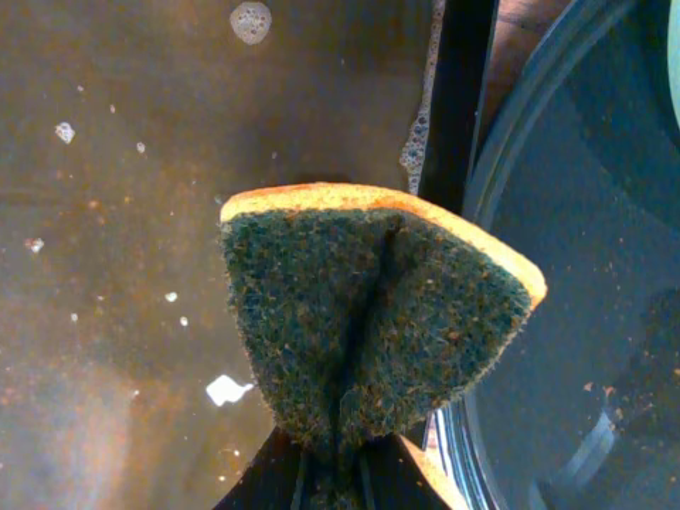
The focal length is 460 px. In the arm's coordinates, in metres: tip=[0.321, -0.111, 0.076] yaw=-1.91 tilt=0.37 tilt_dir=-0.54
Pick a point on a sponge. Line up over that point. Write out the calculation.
Sponge: at (383, 299)
Spot straight below the gripper: (326, 419)
Gap right in the image ≈ 0.008 m
Gap up in the image ≈ 0.028 m
Image right, in the arm's axes = (cos(yaw), sin(yaw)) = (cos(-1.91), sin(-1.91)) = (-0.333, -0.943)
Image up, in the arm's axes = (-sin(yaw), cos(yaw)) = (0.943, -0.333)
Move = gap right · image right + gap up · image up = 0.008 · (-0.333, -0.943) + 0.028 · (0.943, -0.333) = (0.024, -0.017) m
Goal = tip + move = (0.321, -0.111) + (0.024, -0.017) = (0.345, -0.128) m
Distance to move = √(0.024² + (-0.017)²) = 0.029 m
Lined up already (within 0.02 m)? 0.029 ≥ 0.02, so no
